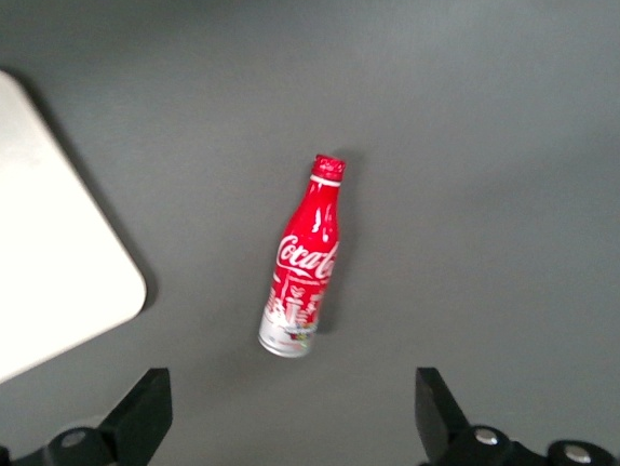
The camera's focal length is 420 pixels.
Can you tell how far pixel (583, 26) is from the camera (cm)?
35.1 cm
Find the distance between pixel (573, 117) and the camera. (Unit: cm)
37.0 cm
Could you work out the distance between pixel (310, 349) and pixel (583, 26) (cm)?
38.9 cm
